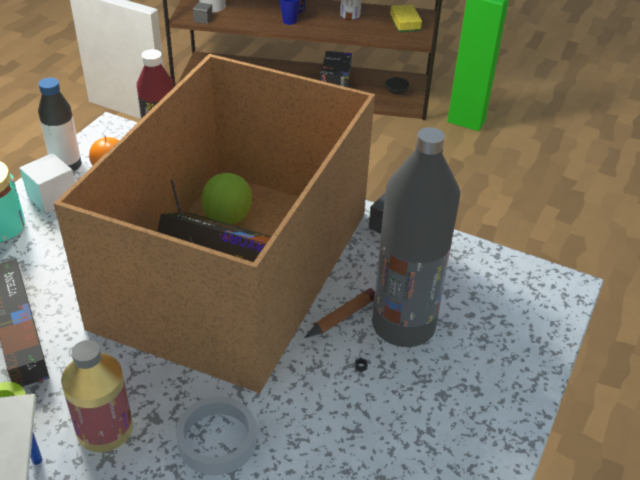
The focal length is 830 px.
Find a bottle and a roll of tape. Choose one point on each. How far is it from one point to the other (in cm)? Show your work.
Bottle: pixel (97, 398), depth ≈ 90.3 cm
Roll of tape: pixel (222, 461), depth ≈ 93.6 cm
Difference in the image plane ≈ 15.4 cm
Depth difference = 93.6 - 90.3 = 3.3 cm
Total distance = sqrt(difference in the image plane^2 + depth difference^2) = sqrt(15.4^2 + 3.3^2) = 15.7 cm
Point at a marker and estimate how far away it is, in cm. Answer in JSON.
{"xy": [342, 313], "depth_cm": 112.1}
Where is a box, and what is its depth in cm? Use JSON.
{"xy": [19, 329], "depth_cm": 105.5}
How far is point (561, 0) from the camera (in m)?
3.43
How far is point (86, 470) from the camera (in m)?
0.95
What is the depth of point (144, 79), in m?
1.32
